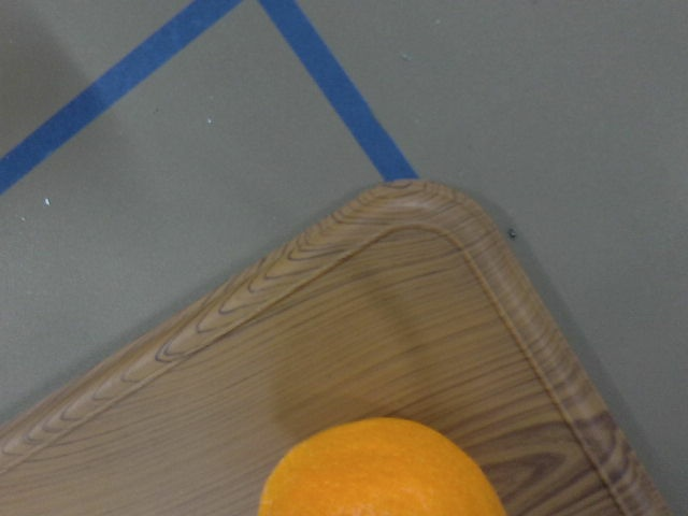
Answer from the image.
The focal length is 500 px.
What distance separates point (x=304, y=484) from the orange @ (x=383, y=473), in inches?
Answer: The distance is about 0.8 in.
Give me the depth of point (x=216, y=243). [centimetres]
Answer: It's roughly 17.6 cm from the lens.
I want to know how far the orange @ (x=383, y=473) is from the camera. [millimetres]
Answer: 124 mm from the camera.
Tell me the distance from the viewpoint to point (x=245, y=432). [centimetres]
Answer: Estimated at 16.7 cm.
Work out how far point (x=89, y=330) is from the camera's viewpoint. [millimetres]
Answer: Point (x=89, y=330) sits about 183 mm away.
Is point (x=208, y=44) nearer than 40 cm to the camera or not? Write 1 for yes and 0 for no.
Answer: 1
